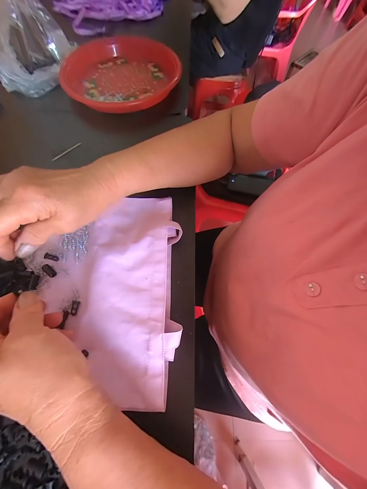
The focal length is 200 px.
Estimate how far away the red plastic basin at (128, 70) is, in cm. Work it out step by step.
Opposite edges: (59, 74), (181, 74)
Physical size: about 25.1 cm
Size in pixels = 181 - 59 = 122 px
Distance from the camera = focal length * physical size / size in pixels = 200 * 25.1 / 122 = 41.1 cm
